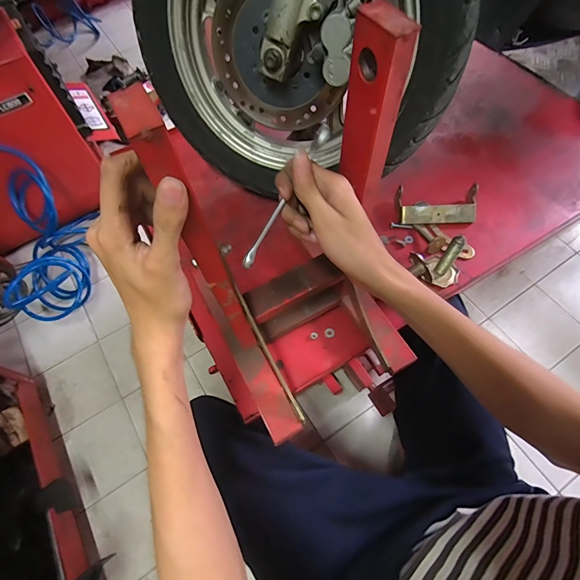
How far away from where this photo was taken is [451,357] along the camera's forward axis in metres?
0.327

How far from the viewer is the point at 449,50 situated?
0.414 metres

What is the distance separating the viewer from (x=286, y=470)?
50.9 cm

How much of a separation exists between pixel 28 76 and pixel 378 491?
1233mm

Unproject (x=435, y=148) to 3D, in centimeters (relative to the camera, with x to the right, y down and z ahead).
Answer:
(29.3, -28.6, 70.3)

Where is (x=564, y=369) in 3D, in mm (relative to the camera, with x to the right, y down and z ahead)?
(780, 227, 988)

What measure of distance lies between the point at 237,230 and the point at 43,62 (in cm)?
80.5

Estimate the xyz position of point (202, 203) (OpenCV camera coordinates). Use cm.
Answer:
(-17.3, -17.0, 68.6)

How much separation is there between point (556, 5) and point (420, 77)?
22.6cm

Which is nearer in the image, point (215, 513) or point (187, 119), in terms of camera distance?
point (215, 513)

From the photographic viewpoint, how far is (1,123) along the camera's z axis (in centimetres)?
92.7

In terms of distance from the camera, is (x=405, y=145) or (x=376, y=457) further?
(x=376, y=457)

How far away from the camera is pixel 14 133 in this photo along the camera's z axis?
3.142 feet

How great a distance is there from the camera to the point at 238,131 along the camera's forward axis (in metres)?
0.568

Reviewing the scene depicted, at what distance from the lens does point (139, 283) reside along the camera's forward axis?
0.786ft

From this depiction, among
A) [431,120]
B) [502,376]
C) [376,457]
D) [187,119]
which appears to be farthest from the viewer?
[376,457]

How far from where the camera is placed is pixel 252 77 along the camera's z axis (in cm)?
47.3

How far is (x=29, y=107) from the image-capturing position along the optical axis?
3.102ft

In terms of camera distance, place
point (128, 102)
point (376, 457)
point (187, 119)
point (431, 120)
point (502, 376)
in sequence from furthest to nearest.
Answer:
point (376, 457), point (187, 119), point (431, 120), point (502, 376), point (128, 102)

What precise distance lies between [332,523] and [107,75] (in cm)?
205.5

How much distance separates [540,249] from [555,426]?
3.575 ft

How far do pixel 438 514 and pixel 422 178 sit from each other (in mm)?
556

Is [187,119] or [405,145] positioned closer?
[405,145]
